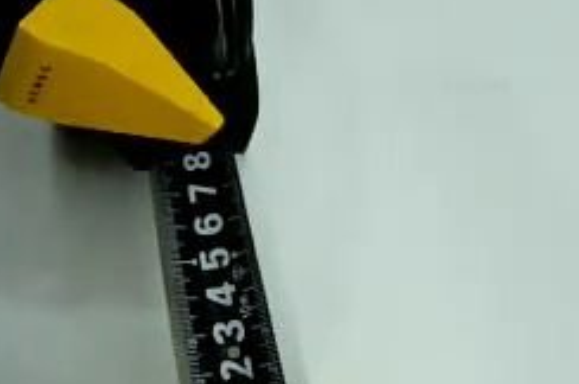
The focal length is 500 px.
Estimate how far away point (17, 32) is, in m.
0.09
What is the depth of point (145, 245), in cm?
14.8
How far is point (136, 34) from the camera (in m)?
0.10
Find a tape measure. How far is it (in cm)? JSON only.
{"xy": [217, 299], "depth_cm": 11.6}
